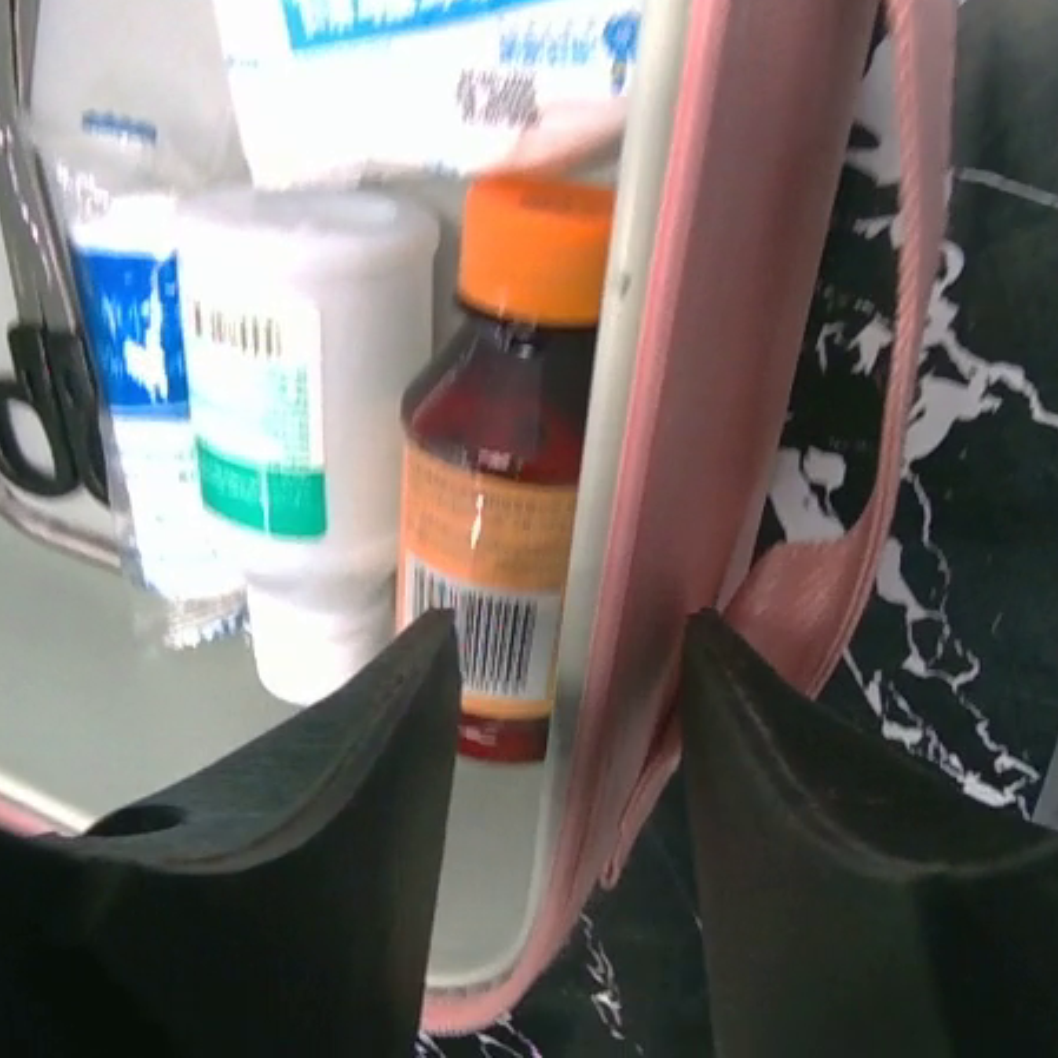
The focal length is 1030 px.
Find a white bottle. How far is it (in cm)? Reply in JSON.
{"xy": [305, 262], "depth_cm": 16.3}
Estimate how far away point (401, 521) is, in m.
0.179
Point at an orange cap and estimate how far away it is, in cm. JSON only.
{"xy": [533, 220], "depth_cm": 14.9}
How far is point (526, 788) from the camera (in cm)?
18.7
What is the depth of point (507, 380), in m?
0.159
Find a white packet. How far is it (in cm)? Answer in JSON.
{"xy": [430, 43], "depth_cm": 15.8}
